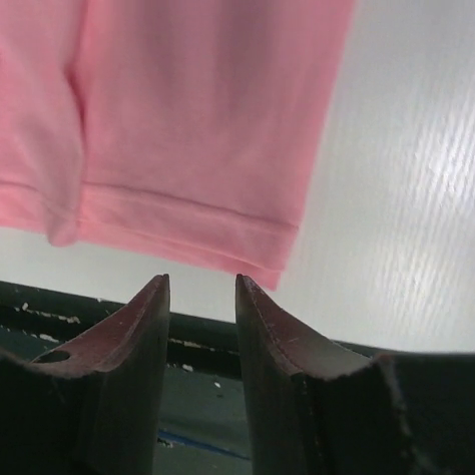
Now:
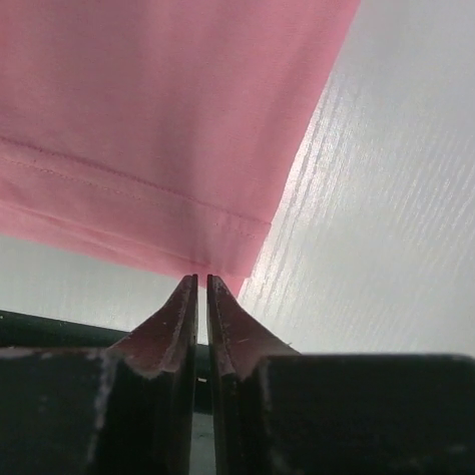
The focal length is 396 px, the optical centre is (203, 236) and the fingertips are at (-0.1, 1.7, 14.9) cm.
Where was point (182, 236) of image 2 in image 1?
[230, 241]
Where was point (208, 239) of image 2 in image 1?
[249, 241]
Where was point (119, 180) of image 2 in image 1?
[183, 204]
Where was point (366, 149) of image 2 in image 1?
[381, 149]
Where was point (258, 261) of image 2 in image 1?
[291, 257]
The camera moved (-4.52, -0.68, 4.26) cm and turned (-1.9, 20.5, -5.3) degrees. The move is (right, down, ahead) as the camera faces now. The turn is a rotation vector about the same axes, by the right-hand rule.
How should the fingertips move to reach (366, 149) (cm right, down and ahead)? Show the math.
Same point in image 1: (381, 149)
Lens distortion: small
With the camera's turn undone = (381, 149) rotated by (1.9, -20.5, 5.3) degrees = (236, 153)
Disparity in x = 236 − 366 = -130 px
Pixels from centre = 236 − 203 = 33 px
Depth = (focal length × move right − pixels from centre × move ahead) / disparity = (396 × (-4.52) − 33 × 4.26) / (-130) = (-1789.92 − 140.58) / (-130) = -1930.5 / (-130) = 14.8 cm
Right of the camera = (x − centre x) × depth / focal length = (366 − 203) × 14.8 / 396 = 6.1 cm
Down from the camera = (y − centre y) × depth / focal length = (149 − 236) × 14.8 / 396 = -3.3 cm
Offset = (right, down, depth) − fingertips = (6.1, -3.3, 14.8) − (-0.1, 1.7, 14.9) = (6.2, -5.0, -0.1) cm
Is that point where the fingertips would close? no
